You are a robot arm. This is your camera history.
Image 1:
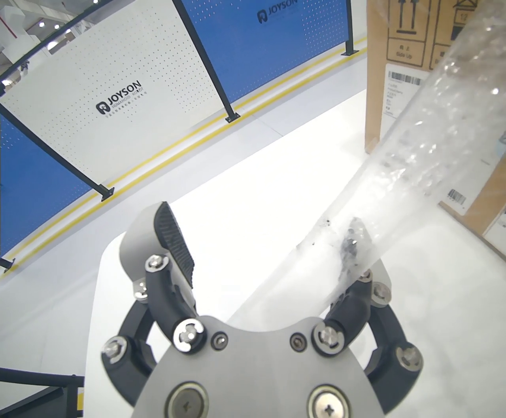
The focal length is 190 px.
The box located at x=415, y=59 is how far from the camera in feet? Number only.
0.4
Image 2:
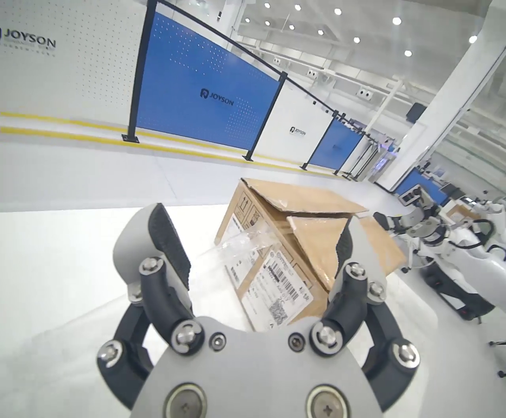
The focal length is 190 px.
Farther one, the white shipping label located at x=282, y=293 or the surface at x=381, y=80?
surface at x=381, y=80
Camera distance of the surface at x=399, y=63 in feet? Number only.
18.8
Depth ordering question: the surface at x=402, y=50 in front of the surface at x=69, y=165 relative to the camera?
Nope.
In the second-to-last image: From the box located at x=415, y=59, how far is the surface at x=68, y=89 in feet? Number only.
6.4
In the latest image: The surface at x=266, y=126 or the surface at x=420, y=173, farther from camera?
surface at x=420, y=173
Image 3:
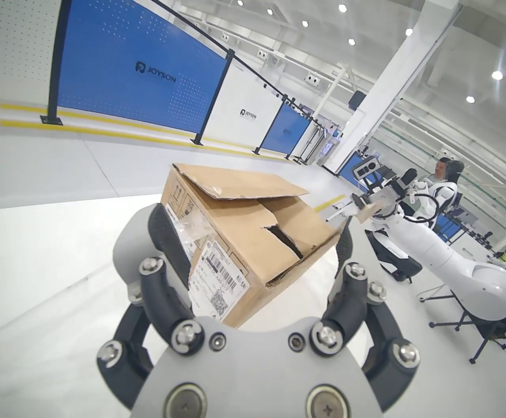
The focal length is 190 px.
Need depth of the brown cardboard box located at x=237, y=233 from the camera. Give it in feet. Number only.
0.8
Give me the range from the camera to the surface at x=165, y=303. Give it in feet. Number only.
0.2
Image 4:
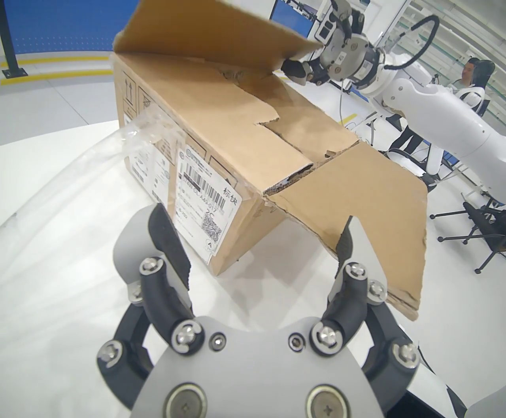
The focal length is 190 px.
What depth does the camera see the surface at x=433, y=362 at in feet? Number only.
3.6
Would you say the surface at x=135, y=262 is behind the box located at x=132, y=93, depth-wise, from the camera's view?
Nope.
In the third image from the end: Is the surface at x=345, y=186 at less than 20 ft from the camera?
Yep.
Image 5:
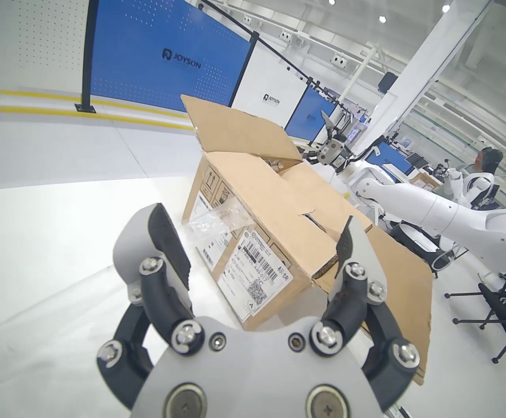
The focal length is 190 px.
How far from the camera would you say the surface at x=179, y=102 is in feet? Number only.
6.5
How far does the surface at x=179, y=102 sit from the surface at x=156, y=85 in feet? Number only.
0.9
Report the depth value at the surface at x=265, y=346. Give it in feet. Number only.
0.2
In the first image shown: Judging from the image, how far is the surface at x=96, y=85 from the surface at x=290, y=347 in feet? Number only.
6.4
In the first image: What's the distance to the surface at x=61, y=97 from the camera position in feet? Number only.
4.0
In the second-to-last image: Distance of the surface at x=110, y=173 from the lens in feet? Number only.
0.9
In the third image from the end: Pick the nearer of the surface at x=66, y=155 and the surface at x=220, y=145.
surface at x=66, y=155
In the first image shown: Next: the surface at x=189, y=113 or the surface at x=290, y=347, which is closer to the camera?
surface at x=290, y=347
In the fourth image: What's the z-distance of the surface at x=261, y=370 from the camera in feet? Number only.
0.2
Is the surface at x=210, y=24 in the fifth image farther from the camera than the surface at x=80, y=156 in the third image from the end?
Yep.
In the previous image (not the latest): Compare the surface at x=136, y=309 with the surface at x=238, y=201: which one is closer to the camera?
surface at x=136, y=309
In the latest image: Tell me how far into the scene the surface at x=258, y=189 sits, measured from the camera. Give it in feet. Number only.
0.9
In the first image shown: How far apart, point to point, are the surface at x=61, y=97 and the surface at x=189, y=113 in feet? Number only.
3.0
